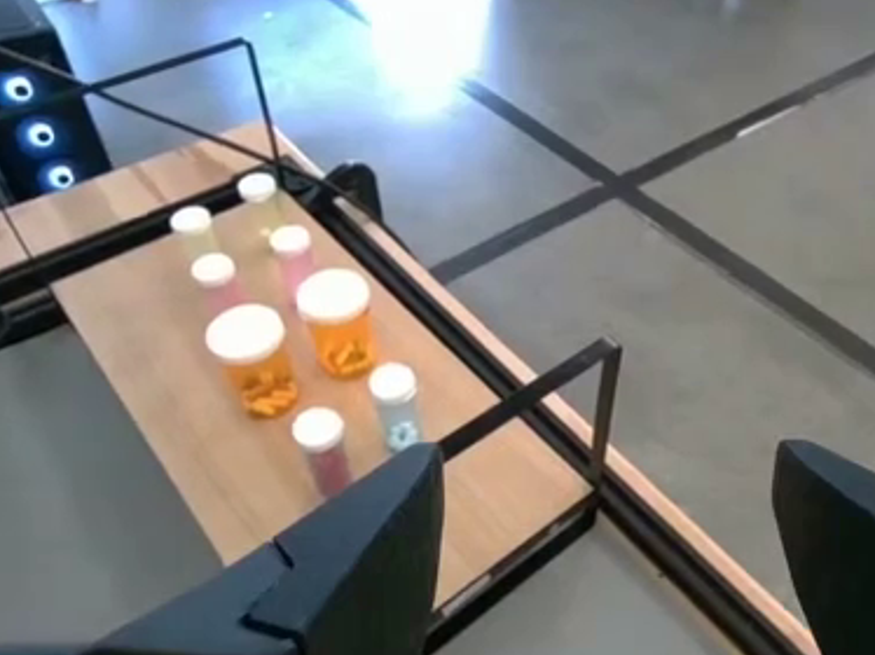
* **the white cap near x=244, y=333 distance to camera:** 18.0 in
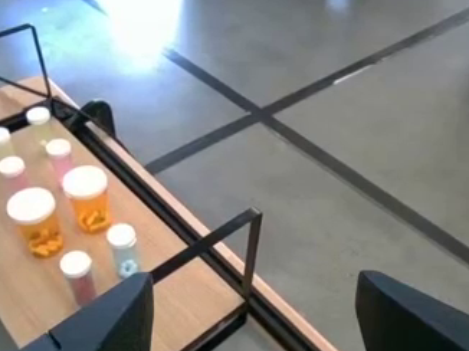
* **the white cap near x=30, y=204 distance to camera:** 18.0 in
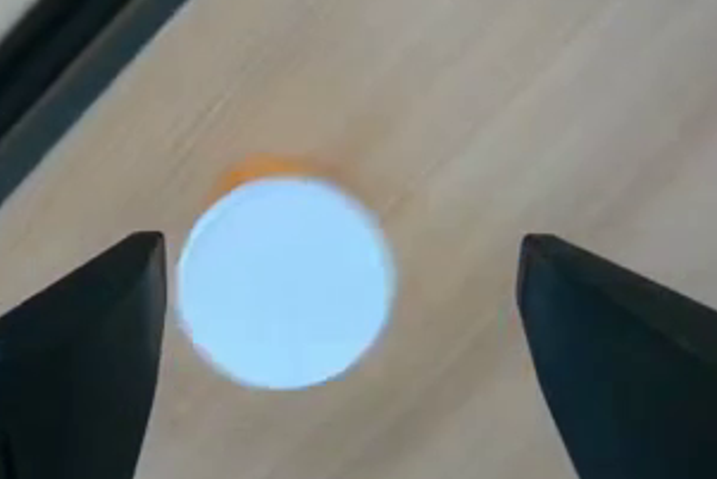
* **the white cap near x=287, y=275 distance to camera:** 6.4 in
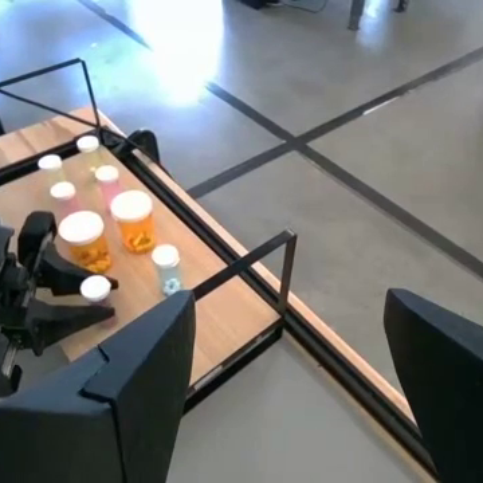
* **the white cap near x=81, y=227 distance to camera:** 18.1 in
